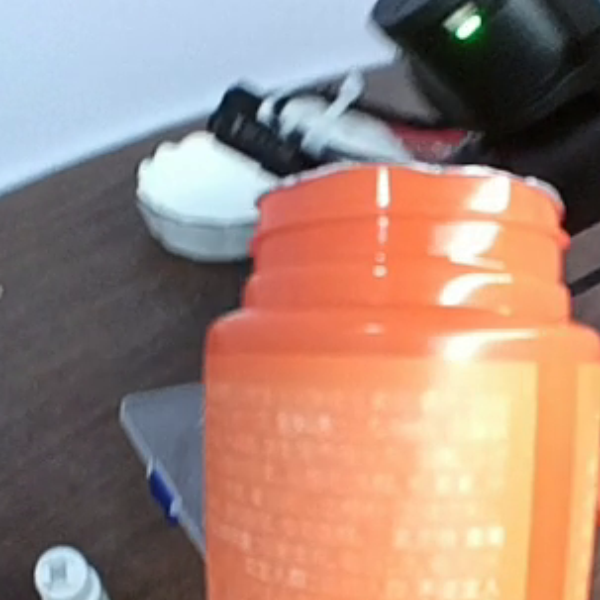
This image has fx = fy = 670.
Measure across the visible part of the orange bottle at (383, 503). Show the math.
True size ≈ 4.5 cm
Edges: (206, 503), (595, 503)
Apparent size = 595 - 206 = 389 px
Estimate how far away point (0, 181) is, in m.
0.534
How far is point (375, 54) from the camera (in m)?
0.828
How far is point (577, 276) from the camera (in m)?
0.558
